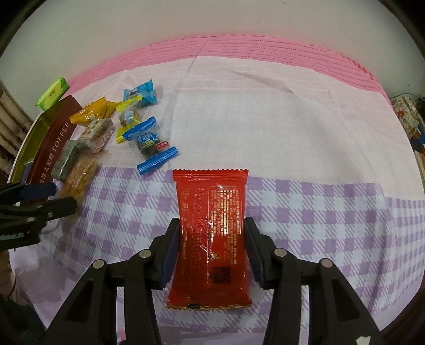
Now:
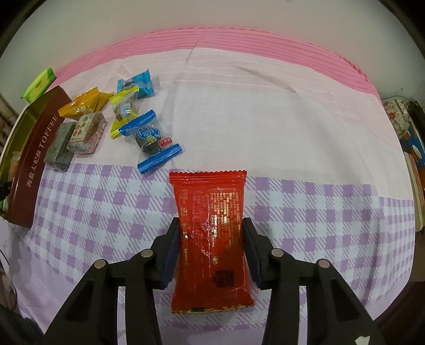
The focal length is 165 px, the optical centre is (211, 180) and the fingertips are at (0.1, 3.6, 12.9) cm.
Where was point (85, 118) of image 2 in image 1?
[96, 122]
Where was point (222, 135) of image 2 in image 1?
[217, 137]
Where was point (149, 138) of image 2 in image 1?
[147, 142]
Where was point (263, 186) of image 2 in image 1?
[256, 185]
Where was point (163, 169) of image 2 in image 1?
[161, 170]
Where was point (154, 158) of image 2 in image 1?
[152, 160]
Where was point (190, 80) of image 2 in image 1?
[190, 87]
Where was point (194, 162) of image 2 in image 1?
[189, 163]
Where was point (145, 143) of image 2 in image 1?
[143, 146]
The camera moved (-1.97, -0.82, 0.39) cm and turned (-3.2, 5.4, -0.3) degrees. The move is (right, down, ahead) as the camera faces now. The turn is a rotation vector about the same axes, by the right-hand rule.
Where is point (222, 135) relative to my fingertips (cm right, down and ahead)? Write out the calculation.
In image 1: (217, 137)
Lens distortion: small
Without the rotation = (217, 137) rotated by (3.2, -5.4, 0.3) degrees = (202, 127)
Disparity in x = 202 - 222 = -20 px
Pixels from centre = 202 - 211 = -9 px
Depth = (focal length * move right - pixels from centre * move ahead) / disparity = (165 * (-1.97) - (-9) * 0.39) / (-20) = (-325.05 - (-3.51)) / (-20) = -321.54 / (-20) = 16.1 cm
Right of the camera = (x - centre x) * depth / focal length = (222 - 211) * 16.1 / 165 = 1.1 cm
Down from the camera = (y - centre y) * depth / focal length = (135 - 180) * 16.1 / 165 = -4.4 cm
From the fingertips = (right, down, depth) - fingertips = (1.1, -4.4, 16.1) - (0.1, 3.6, 12.9) = (1.0, -8.0, 3.2) cm
Between the fingers? no
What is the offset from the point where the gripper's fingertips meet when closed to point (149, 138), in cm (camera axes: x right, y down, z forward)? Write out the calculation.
In image 1: (147, 142)
Lens distortion: small
Without the rotation = (147, 142) rotated by (3.2, -5.4, 0.3) degrees = (127, 130)
Disparity in x = 127 - 149 = -22 px
Pixels from centre = 127 - 211 = -84 px
Depth = (focal length * move right - pixels from centre * move ahead) / disparity = (165 * (-1.97) - (-84) * 0.39) / (-22) = (-325.05 - (-32.76)) / (-22) = -292.29 / (-22) = 13.3 cm
Right of the camera: about -5.4 cm
Down from the camera: about -3.6 cm
From the fingertips = (right, down, depth) - fingertips = (-5.4, -3.6, 13.3) - (0.1, 3.6, 12.9) = (-5.5, -7.2, 0.4) cm
Between the fingers? no
